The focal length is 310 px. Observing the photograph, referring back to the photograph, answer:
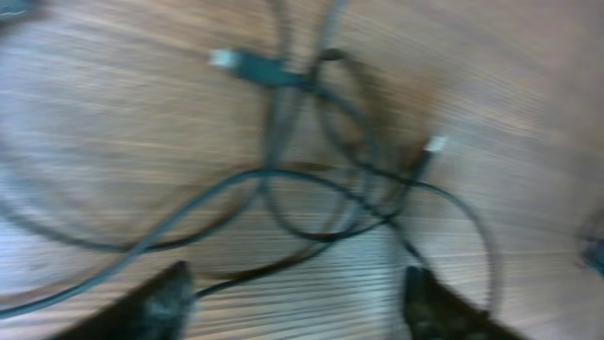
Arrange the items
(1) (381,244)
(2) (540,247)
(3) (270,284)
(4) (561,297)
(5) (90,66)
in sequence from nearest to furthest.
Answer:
1. (5) (90,66)
2. (3) (270,284)
3. (1) (381,244)
4. (2) (540,247)
5. (4) (561,297)

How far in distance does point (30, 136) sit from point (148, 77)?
52 mm

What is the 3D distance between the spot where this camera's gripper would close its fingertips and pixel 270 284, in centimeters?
11.6

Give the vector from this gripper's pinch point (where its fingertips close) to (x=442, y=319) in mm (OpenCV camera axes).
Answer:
(33, 1, -25)

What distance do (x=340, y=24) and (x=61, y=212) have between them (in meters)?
0.16

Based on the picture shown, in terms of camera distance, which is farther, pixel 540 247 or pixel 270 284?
pixel 540 247

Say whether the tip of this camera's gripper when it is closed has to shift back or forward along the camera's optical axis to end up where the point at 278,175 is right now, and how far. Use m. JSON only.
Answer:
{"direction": "forward", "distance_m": 0.082}

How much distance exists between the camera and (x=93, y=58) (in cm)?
12.4

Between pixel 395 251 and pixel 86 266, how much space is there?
207 mm

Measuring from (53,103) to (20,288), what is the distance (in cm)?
8.8

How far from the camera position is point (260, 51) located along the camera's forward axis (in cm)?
15.0

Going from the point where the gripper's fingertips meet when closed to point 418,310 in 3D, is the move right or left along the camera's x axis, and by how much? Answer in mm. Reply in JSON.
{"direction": "right", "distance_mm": 33}

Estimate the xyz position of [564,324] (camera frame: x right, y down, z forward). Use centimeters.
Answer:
(42.5, 24.9, 49.2)

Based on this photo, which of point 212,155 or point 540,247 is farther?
point 540,247

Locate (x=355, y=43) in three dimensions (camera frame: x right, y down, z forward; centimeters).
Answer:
(3.0, -7.1, 17.1)

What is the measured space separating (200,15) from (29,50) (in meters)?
0.07

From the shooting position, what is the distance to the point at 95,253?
0.15m

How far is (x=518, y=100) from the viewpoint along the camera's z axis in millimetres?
251

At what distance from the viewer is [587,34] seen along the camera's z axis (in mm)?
262

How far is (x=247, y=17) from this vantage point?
0.470ft

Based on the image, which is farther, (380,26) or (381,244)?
(381,244)

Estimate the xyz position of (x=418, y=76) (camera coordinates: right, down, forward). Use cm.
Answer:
(7.5, -6.1, 19.8)

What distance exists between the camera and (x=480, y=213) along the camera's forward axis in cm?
28.2

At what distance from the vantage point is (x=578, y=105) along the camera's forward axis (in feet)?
0.96

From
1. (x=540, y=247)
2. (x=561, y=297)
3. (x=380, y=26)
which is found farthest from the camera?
(x=561, y=297)

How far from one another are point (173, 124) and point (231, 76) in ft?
0.12

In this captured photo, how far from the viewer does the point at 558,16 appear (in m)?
0.24
